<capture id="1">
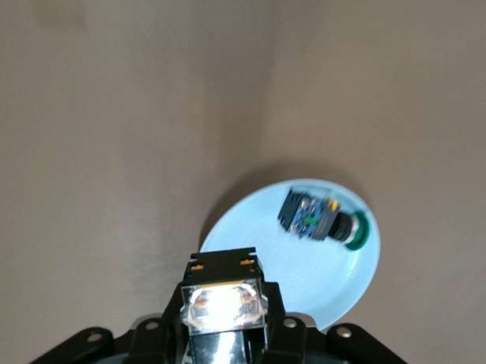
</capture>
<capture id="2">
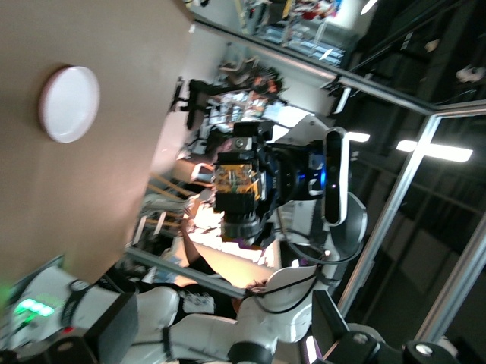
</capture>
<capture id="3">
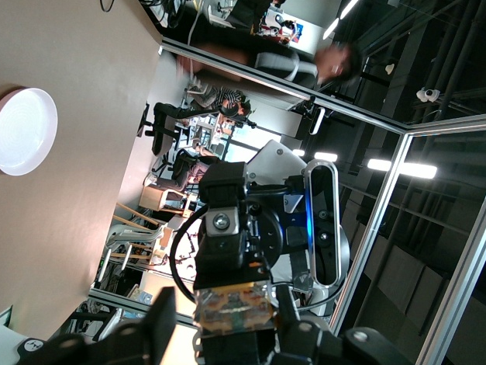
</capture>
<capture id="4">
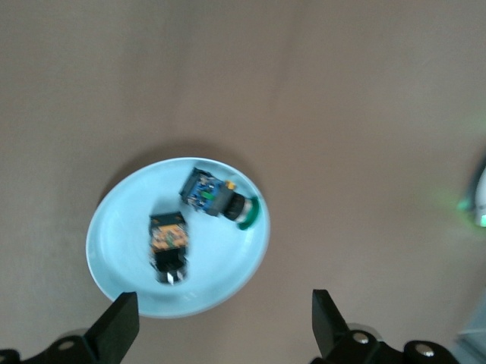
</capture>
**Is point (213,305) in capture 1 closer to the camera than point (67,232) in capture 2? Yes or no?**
Yes

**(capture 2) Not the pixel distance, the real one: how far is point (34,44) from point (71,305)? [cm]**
64 cm

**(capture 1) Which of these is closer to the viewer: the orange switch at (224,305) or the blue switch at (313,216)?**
The orange switch

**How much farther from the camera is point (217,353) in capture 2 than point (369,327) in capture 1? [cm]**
20 cm

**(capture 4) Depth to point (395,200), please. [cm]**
43 cm

